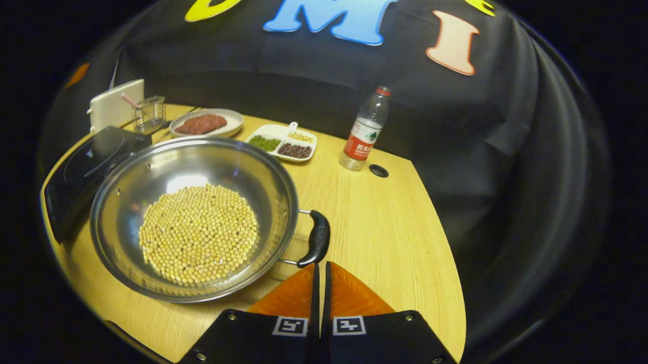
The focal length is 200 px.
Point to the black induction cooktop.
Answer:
(79, 173)

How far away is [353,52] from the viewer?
0.407 metres

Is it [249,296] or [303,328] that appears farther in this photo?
[249,296]

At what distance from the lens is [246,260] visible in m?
0.179

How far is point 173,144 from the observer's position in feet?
0.732

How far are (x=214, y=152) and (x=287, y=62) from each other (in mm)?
391

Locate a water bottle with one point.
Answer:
[365, 129]

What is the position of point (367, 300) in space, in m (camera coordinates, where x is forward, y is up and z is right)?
(0.084, -0.073, 0.024)

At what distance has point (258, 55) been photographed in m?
0.428

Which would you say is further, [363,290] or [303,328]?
[363,290]

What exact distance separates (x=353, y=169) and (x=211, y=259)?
0.354 metres

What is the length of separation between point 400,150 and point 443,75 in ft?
1.020

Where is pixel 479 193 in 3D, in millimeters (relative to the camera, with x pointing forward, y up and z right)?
(536, -43, 573)

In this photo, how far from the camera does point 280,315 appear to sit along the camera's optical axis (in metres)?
0.070

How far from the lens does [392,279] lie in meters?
0.224

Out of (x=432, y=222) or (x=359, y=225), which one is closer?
(x=359, y=225)

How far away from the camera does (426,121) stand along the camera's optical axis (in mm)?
494

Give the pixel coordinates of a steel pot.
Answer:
[117,206]

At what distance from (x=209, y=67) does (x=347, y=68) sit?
0.454 metres

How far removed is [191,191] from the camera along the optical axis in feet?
0.764
